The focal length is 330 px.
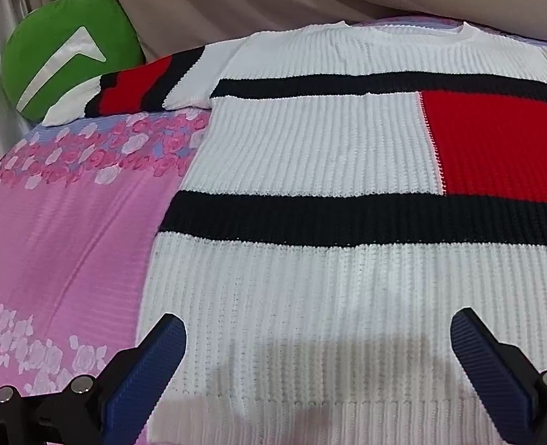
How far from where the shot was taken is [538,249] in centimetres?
16.5

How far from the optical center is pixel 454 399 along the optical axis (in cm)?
13.3

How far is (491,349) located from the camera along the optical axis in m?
0.073

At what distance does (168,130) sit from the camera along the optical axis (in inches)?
13.08

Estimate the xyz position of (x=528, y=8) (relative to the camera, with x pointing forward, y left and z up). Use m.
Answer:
(0.290, -0.361, 0.320)

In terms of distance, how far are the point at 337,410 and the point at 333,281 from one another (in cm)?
7.8

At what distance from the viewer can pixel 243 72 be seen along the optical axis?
366mm

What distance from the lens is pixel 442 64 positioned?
0.999 feet

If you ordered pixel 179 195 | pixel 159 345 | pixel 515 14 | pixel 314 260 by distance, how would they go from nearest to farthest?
pixel 159 345, pixel 314 260, pixel 179 195, pixel 515 14

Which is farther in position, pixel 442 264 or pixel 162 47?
pixel 162 47

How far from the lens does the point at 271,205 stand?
24.1 cm

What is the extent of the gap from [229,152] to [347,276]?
0.153 m

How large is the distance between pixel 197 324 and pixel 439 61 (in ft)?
1.192

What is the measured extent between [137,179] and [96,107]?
0.811 ft

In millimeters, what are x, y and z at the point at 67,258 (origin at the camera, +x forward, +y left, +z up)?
(245, 182, -31)

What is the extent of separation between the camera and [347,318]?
7.03 inches

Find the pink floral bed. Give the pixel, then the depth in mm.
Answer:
(51, 244), 263 mm

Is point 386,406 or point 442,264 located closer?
point 386,406
